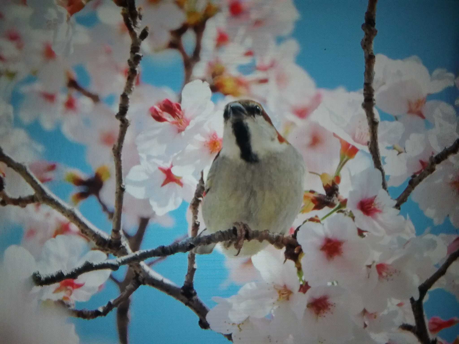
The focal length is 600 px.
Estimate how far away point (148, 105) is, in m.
0.326
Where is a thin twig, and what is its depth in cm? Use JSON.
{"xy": [166, 252], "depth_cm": 30.6}
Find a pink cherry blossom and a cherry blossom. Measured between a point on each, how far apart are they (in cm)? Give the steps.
Pink cherry blossom: pixel (176, 122), depth ≈ 32.1 cm
Cherry blossom: pixel (268, 289), depth ≈ 30.1 cm
Gap across the image ≈ 9.8 cm
Depth gap = 32.1 - 30.1 = 2.0 cm
Total distance = sqrt(gap across the image^2 + depth gap^2) = sqrt(9.8^2 + 2.0^2) = 10.0 cm
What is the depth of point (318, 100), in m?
0.328
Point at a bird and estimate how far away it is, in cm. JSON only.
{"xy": [251, 179], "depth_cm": 30.7}
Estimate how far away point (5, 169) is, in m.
0.328
